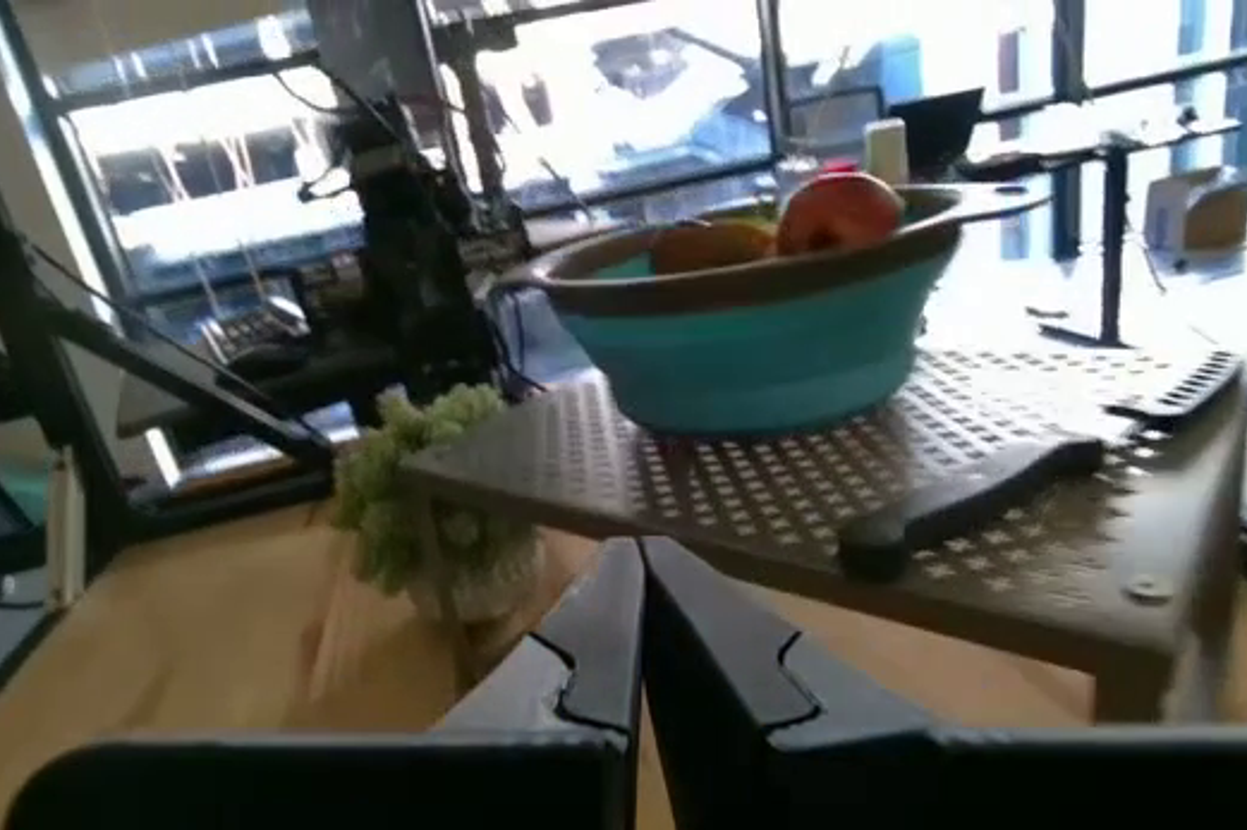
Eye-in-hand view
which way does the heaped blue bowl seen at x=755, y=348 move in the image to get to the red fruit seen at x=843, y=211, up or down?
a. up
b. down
a
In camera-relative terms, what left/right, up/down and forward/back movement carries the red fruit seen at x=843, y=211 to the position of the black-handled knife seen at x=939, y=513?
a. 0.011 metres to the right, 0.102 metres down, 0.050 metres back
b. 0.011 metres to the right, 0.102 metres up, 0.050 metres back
a
